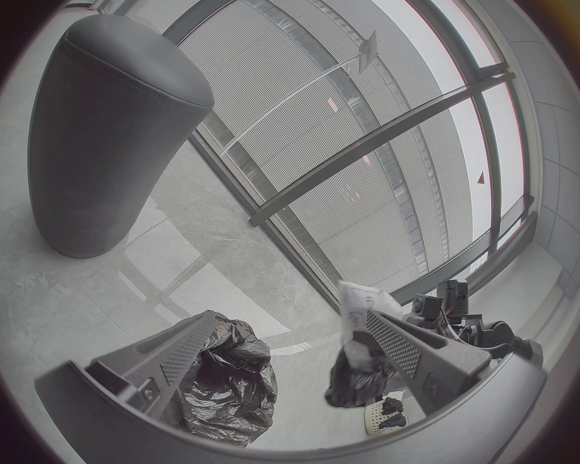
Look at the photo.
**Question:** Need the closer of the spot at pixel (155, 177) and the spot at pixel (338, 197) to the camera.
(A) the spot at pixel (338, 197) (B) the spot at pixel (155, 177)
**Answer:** (B) the spot at pixel (155, 177)

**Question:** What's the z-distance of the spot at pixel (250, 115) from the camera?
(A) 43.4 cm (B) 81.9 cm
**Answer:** (B) 81.9 cm

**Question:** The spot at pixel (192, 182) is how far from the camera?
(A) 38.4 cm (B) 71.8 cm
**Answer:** (B) 71.8 cm

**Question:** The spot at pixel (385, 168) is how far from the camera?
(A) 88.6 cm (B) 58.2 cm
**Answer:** (A) 88.6 cm

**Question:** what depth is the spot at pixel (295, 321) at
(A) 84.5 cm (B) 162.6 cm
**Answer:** (A) 84.5 cm

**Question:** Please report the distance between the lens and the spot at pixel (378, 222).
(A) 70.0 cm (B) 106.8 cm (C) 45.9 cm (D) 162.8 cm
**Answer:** (B) 106.8 cm

